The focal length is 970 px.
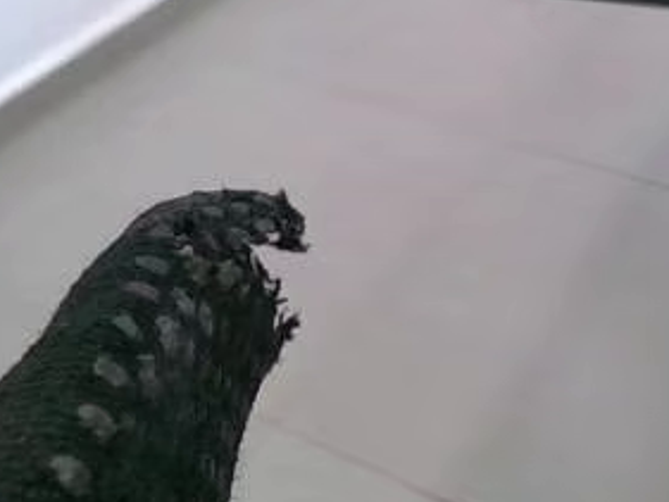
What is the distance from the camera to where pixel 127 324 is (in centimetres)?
7.7

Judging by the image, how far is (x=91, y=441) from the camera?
70 mm

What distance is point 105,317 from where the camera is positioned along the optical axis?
77mm

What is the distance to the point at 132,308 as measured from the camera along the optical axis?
78 mm

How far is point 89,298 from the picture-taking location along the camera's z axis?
3.15 inches

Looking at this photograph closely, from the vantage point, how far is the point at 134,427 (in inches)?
2.89

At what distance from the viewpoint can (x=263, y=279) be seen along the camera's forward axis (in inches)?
3.75

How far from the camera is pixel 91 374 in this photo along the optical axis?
73 millimetres

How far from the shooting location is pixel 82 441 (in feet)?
0.23
